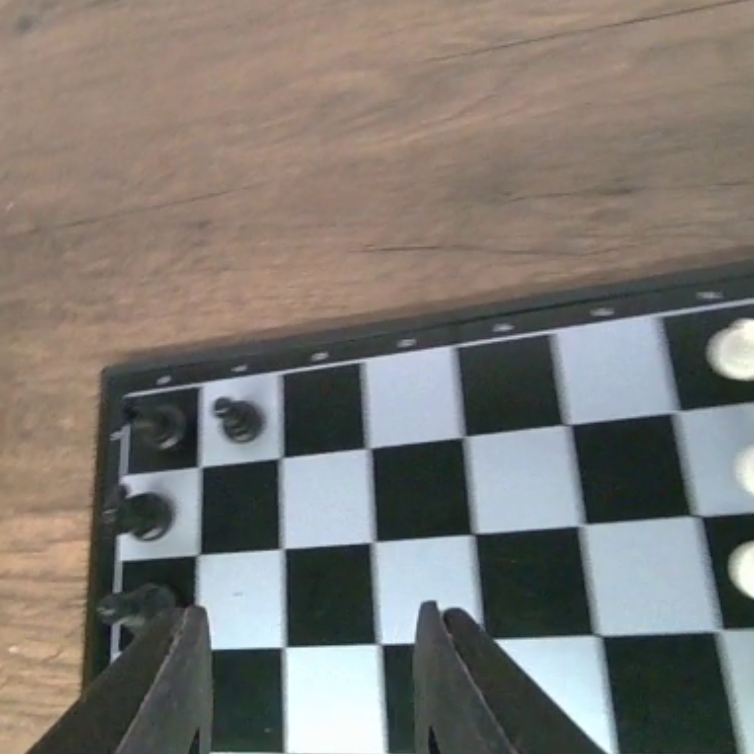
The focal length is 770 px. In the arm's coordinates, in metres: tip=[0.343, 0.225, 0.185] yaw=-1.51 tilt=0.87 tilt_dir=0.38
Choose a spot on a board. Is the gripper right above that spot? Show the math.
Board: pixel (514, 462)
Spot straight below the gripper: (493, 675)
Error right in the picture ≈ 0.013 m
Error up in the picture ≈ 0.062 m
Picture right, in the arm's axes = (cos(yaw), sin(yaw)) = (cos(-1.51), sin(-1.51)) = (0.061, -0.998)
Picture up, in the arm's axes = (-sin(yaw), cos(yaw)) = (0.998, 0.061)
Move = error right · picture right + error up · picture up = 0.013 · (0.061, -0.998) + 0.062 · (0.998, 0.061) = (0.063, -0.009) m
Target = tip + move = (0.343, 0.225) + (0.063, -0.009) = (0.406, 0.216) m
Distance to move = √(0.063² + (-0.009)²) = 0.064 m
Lined up (within 0.02 m)? 0.064 ≥ 0.02, so no
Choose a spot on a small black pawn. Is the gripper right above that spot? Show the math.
Small black pawn: pixel (141, 516)
Spot straight below the gripper: (493, 675)
Error right in the picture ≈ -0.111 m
Error up in the picture ≈ 0.050 m
Picture right, in the arm's axes = (cos(yaw), sin(yaw)) = (cos(-1.51), sin(-1.51)) = (0.061, -0.998)
Picture up, in the arm's axes = (-sin(yaw), cos(yaw)) = (0.998, 0.061)
Move = error right · picture right + error up · picture up = -0.111 · (0.061, -0.998) + 0.050 · (0.998, 0.061) = (0.043, 0.114) m
Target = tip + move = (0.343, 0.225) + (0.043, 0.114) = (0.386, 0.339) m
Distance to move = √(0.043² + 0.114²) = 0.122 m
Lined up (within 0.02 m)? 0.122 ≥ 0.02, so no
